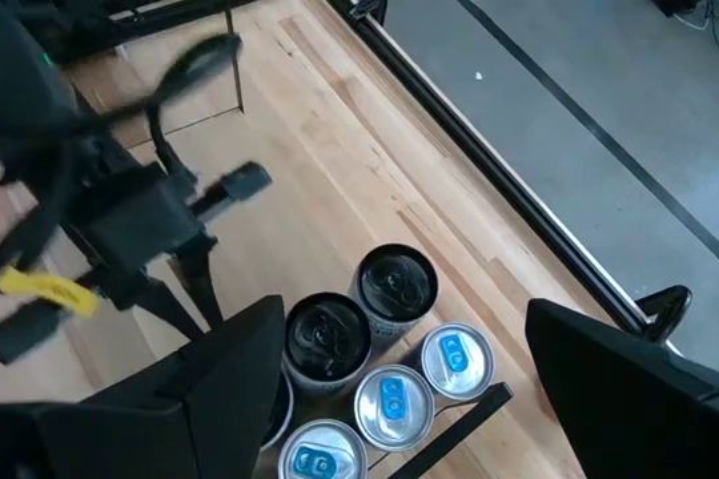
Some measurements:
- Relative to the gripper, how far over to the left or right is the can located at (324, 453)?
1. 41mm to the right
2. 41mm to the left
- 2. 41mm to the left
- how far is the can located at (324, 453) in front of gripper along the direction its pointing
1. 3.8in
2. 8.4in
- 1. 3.8in
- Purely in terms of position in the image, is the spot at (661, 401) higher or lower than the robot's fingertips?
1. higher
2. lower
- 2. lower
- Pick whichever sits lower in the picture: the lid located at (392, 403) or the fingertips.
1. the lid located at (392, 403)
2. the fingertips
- 1. the lid located at (392, 403)
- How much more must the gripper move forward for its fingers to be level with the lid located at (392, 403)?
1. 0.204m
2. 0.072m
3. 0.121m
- 3. 0.121m
